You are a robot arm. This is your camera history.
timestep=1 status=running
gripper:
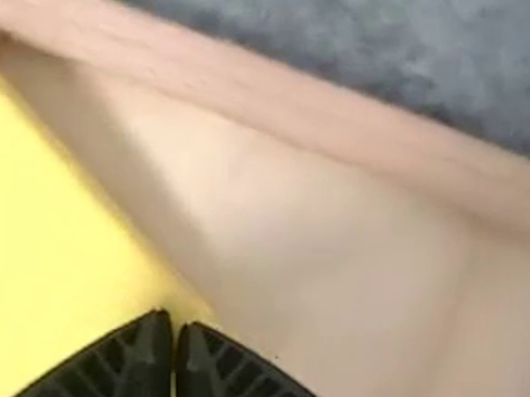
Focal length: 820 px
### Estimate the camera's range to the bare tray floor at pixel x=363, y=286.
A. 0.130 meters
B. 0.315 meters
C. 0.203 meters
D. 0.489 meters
A. 0.130 meters

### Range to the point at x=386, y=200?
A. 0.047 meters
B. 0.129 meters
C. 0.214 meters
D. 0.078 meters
B. 0.129 meters

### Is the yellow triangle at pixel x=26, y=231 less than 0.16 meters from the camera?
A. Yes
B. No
A. Yes

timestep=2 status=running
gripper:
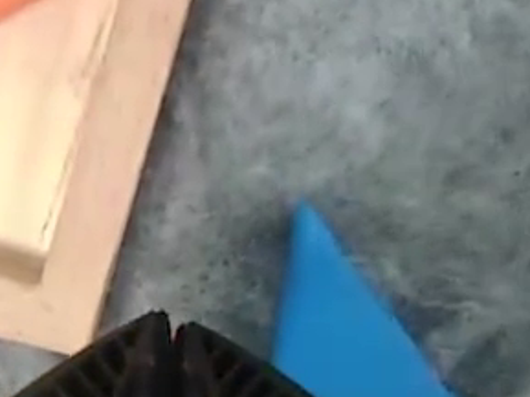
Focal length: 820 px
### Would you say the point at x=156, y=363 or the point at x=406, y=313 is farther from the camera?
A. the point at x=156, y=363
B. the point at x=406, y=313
B. the point at x=406, y=313

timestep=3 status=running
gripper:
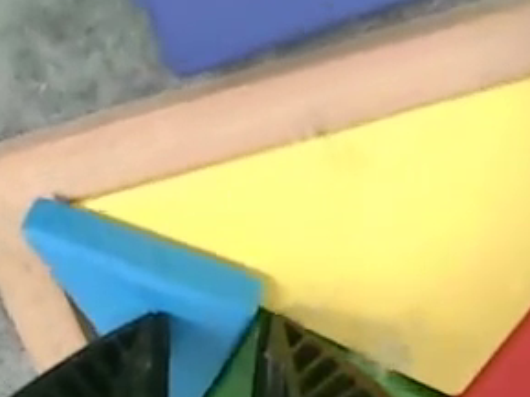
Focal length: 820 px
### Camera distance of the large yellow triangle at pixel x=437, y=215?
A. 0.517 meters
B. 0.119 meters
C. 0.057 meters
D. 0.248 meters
B. 0.119 meters

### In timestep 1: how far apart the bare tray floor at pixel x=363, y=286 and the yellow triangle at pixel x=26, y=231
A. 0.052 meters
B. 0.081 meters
A. 0.052 meters

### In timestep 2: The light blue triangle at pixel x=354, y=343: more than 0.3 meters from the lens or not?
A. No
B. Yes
A. No

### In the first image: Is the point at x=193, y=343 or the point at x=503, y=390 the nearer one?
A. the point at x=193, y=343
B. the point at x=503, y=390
A. the point at x=193, y=343

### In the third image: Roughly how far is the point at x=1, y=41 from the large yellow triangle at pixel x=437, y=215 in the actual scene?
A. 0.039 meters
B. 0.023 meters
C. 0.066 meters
C. 0.066 meters

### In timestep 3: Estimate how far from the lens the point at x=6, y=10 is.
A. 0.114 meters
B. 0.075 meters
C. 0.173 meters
A. 0.114 meters

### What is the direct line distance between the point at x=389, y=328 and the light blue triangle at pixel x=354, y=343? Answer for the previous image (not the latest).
0.006 meters.

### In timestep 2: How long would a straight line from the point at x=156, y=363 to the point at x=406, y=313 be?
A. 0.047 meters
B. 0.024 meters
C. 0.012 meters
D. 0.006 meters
A. 0.047 meters

